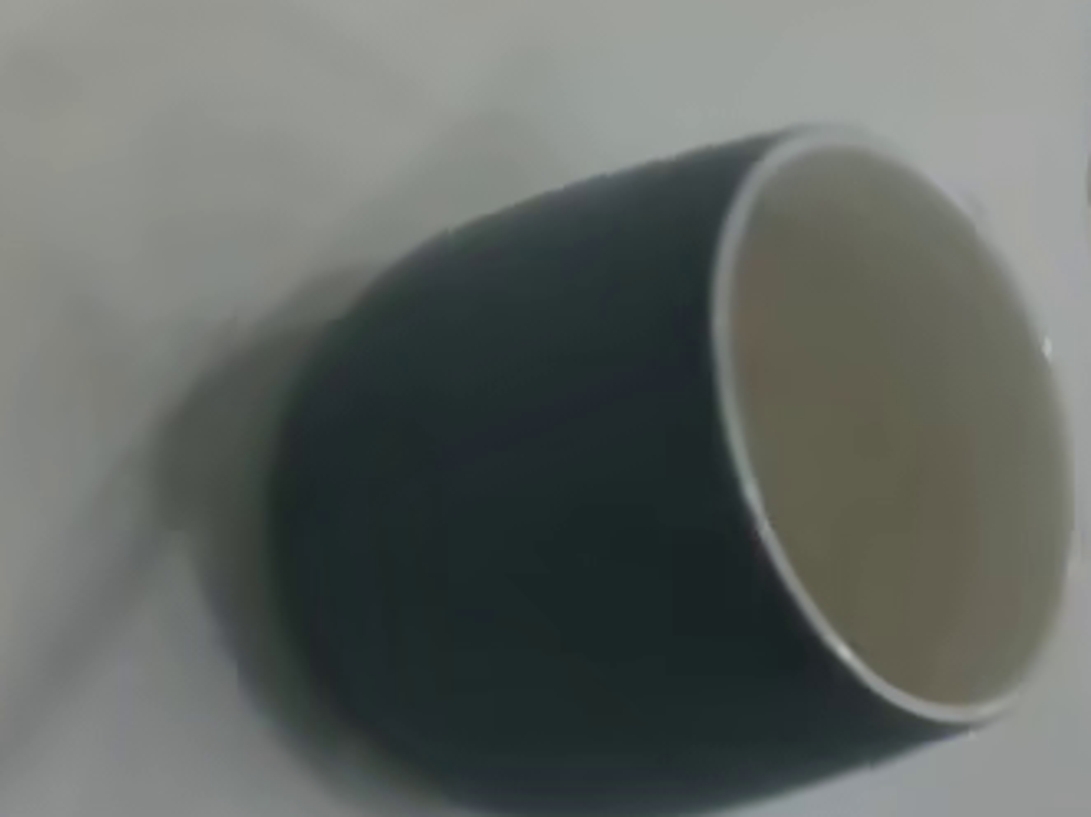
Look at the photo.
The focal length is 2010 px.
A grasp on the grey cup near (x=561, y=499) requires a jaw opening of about 120 mm.
